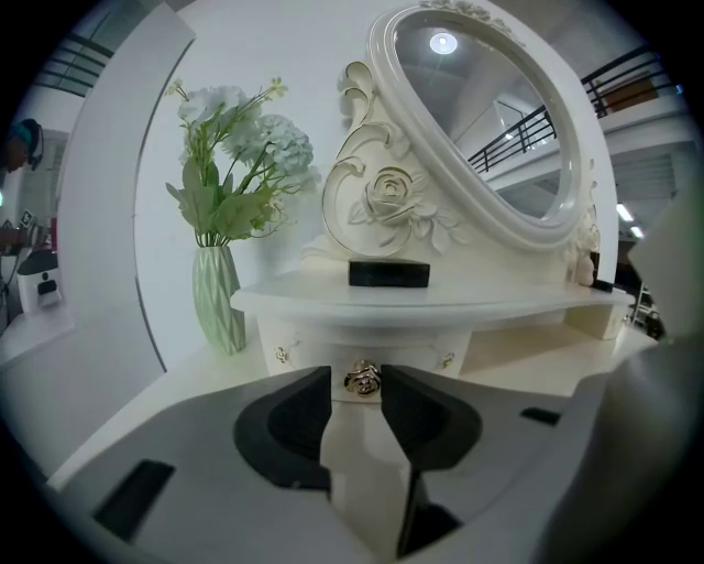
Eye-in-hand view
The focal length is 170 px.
distance from camera to the small gold knob @ (362,378): 3.7 in
larger camera distance pixel (393,279) or pixel (370,149): pixel (370,149)
distance from camera to the drawer @ (411,356): 4.0 in
pixel (459,208) depth value: 7.5 in
